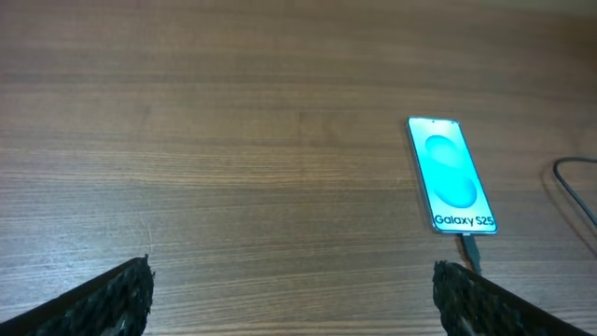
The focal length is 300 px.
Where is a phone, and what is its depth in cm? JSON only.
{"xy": [459, 209], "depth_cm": 31.3}
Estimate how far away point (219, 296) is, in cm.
24.2
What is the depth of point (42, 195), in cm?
26.4
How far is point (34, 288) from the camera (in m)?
0.226
